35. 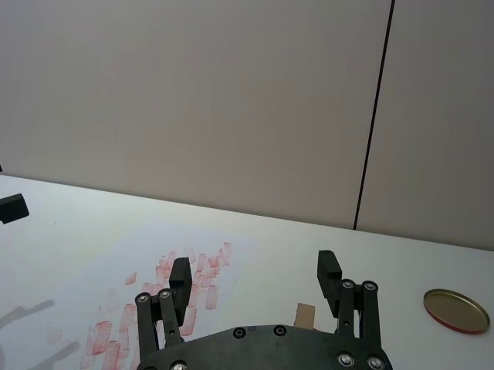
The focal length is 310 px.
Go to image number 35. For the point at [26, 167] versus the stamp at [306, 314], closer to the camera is the stamp at [306, 314].
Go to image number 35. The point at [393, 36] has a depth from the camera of 39.8 cm.
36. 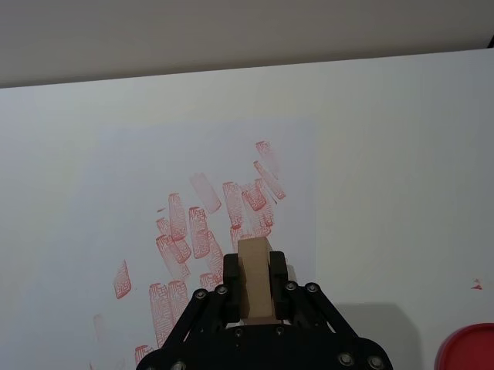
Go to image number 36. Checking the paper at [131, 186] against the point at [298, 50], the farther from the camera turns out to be the point at [298, 50].
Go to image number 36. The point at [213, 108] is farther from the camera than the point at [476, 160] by 7.0 cm.
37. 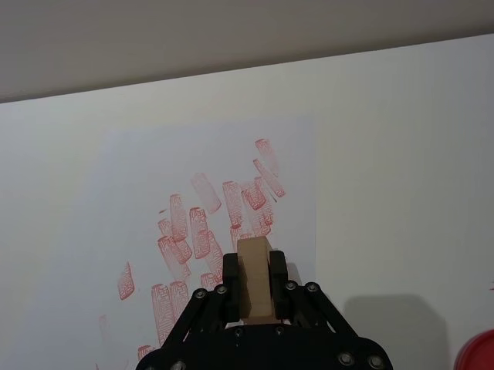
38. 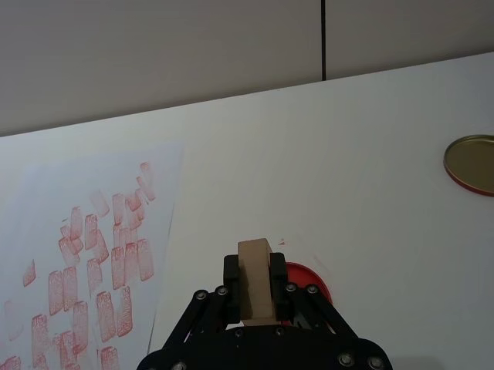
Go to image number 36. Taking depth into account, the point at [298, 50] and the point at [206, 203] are 17.5 cm apart.
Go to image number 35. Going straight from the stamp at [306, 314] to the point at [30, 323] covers 31.4 cm.
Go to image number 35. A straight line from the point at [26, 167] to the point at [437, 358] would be 86.3 cm long.
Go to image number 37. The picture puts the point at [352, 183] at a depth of 20.1 cm.
